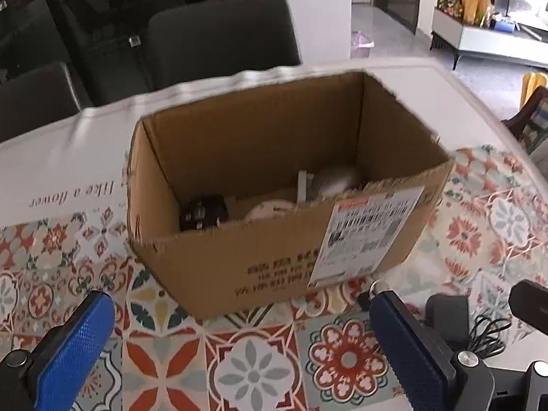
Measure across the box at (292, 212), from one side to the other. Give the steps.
Physical size ≈ 19.4 cm
Edge pixels: (262, 86), (311, 286)
Apparent size = √((311 - 262)² + (286 - 86)²) = 206 px
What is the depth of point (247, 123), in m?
0.307
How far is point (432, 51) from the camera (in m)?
2.043
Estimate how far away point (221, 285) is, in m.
0.243
